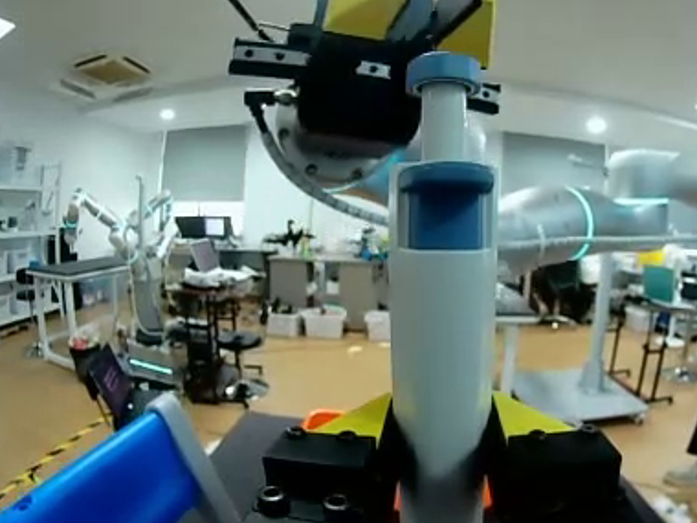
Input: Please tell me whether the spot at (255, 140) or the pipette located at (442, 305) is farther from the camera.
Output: spot at (255, 140)
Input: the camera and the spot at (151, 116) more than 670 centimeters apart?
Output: No.
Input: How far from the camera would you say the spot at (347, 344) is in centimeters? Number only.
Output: 363
